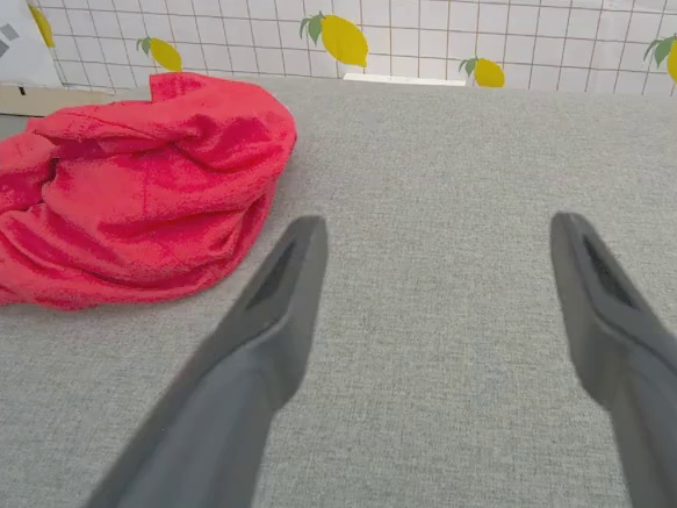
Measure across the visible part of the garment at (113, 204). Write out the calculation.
True size ≈ 9.9 cm
Edges: (104, 104), (122, 303)
Apparent size = √((122 - 104)² + (303 - 104)²) = 200 px
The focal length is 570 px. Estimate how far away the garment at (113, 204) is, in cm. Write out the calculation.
Depth = focal length · true size / apparent size = 570 · 9.9 / 200 = 28.2 cm
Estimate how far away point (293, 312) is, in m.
0.09
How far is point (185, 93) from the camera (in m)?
0.32
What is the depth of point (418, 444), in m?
0.22
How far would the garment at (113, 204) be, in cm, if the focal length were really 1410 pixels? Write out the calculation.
Depth = focal length · true size / apparent size = 1410 · 9.9 / 200 = 69.8 cm
